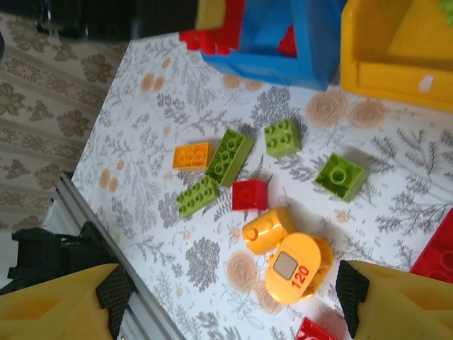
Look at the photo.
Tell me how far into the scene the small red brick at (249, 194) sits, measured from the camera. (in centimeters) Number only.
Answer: 29.1
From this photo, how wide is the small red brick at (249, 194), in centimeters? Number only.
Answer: 3.7
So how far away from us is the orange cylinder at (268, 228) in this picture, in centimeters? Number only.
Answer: 25.9
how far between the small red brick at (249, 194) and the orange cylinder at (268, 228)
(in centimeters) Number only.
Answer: 4.6
